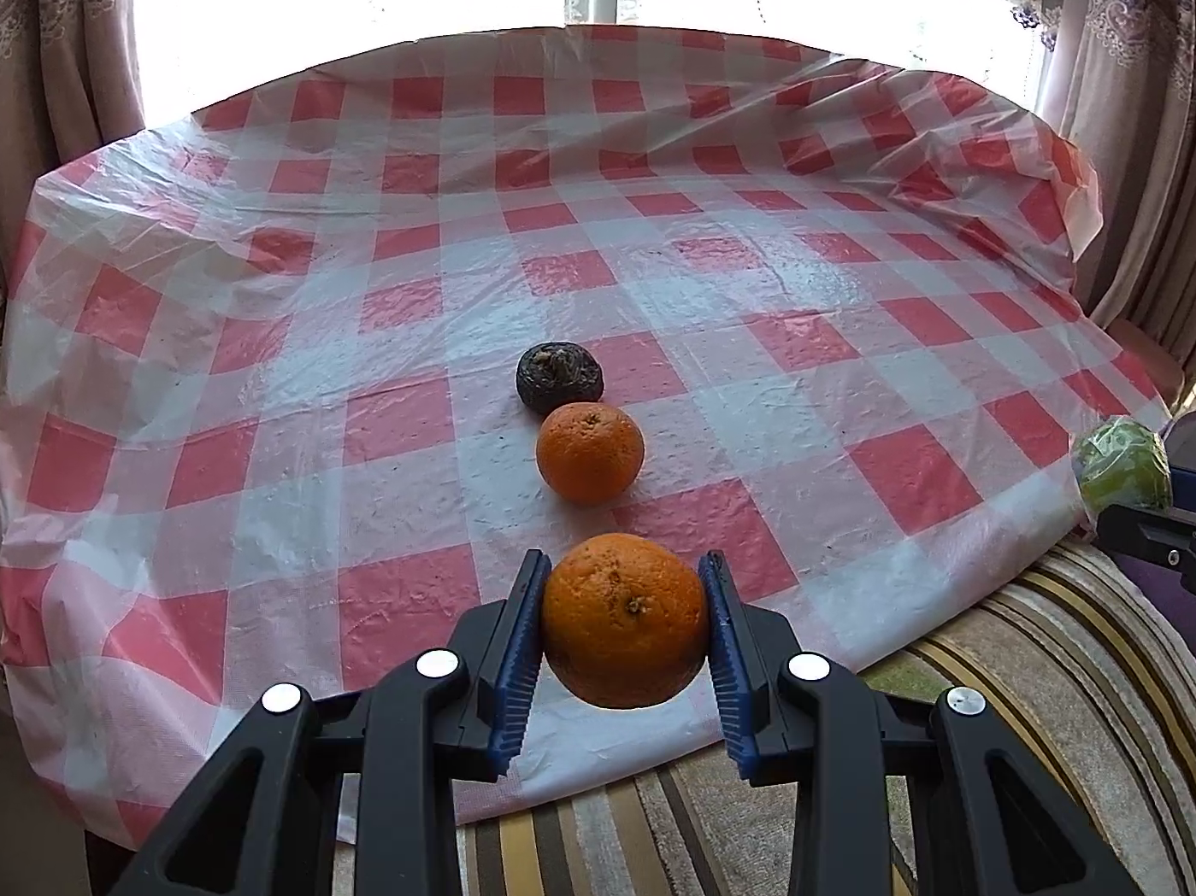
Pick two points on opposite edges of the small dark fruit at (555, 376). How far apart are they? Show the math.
True size ≈ 3.9 cm
Endpoints: (517, 387), (598, 364)
Size in pixels = √((598 − 517)² + (387 − 364)²) = 84 px
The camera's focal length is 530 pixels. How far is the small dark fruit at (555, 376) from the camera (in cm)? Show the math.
Distance = focal length × true size ÷ size in pixels = 530 × 3.9 ÷ 84 = 24.6 cm
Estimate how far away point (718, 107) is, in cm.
53.3
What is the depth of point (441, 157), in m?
0.452
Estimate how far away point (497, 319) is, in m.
0.301
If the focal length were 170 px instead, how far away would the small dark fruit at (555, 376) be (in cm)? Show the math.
Distance = focal length × true size ÷ size in pixels = 170 × 3.9 ÷ 84 = 7.9 cm
